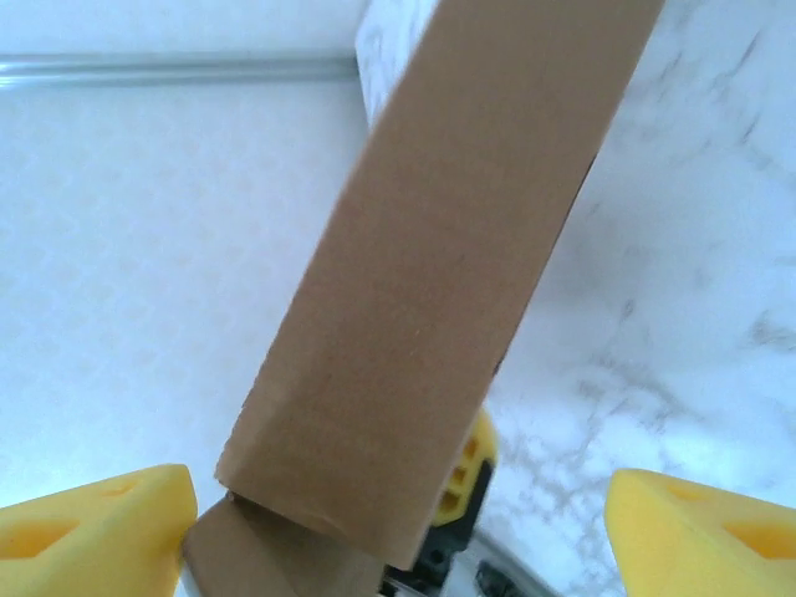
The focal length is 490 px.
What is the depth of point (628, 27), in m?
0.10
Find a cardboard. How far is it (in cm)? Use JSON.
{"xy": [402, 320], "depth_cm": 9.9}
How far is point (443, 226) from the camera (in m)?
0.10
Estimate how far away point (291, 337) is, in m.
0.10
